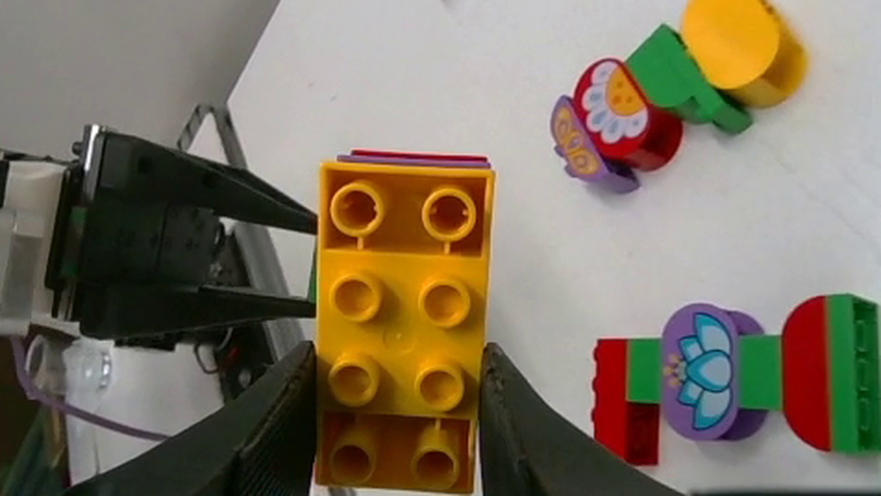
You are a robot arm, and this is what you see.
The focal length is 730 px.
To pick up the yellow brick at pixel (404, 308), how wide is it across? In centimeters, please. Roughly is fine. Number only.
3
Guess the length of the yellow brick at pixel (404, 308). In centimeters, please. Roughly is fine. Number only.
6
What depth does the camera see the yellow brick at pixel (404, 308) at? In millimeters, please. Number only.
133
